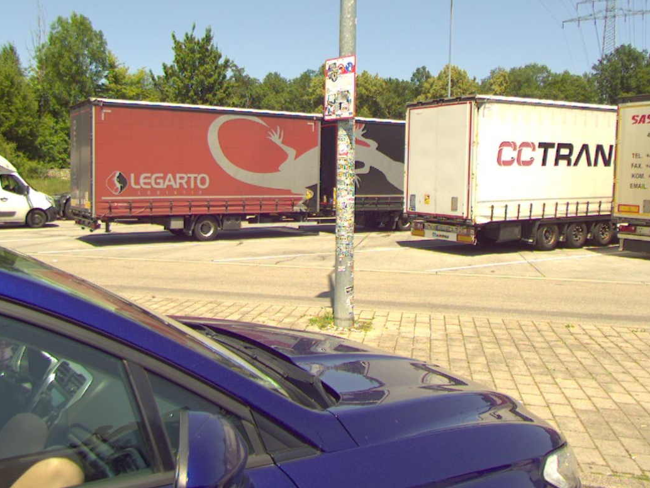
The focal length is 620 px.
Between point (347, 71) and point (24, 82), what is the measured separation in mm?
43548

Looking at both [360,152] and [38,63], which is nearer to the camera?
[360,152]

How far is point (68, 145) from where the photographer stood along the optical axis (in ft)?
60.6

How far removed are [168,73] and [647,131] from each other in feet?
119

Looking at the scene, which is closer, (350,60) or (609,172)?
(350,60)

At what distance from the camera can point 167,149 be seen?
1784 cm

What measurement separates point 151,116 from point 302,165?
18.3 ft

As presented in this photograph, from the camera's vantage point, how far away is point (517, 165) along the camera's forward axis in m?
17.2

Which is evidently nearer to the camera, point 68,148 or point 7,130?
point 68,148

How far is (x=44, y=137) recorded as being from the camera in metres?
38.6

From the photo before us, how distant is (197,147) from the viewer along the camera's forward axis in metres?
18.5

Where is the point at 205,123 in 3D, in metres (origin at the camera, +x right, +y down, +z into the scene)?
(-3.68, -3.53, 18.53)

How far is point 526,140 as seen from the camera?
683 inches

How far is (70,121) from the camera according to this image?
18.3 meters

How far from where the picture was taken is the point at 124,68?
1721 inches

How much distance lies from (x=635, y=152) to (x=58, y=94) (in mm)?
34872

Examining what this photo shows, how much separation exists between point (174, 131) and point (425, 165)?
7.33 metres

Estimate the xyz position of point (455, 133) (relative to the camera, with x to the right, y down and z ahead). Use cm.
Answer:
(336, -279, 1643)

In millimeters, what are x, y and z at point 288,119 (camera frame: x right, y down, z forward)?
(-1234, -3932, 20254)

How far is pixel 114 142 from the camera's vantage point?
1698 centimetres

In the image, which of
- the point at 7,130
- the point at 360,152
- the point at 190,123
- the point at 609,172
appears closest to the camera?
the point at 609,172

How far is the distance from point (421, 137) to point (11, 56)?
1431 inches

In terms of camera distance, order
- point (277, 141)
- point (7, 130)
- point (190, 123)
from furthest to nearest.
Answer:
point (7, 130)
point (277, 141)
point (190, 123)
